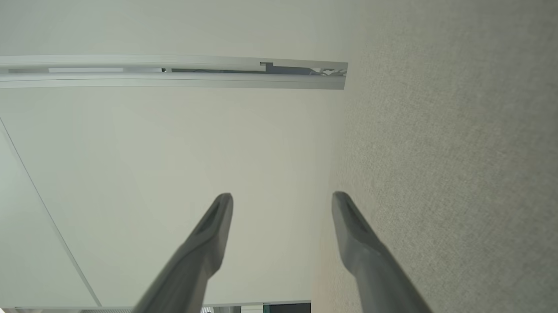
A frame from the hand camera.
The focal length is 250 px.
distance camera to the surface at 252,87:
69.6 cm
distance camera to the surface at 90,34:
60.4 cm
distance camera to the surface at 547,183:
10.4 cm
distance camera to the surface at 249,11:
61.8 cm
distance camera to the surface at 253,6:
61.4 cm
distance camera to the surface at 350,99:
35.3 cm
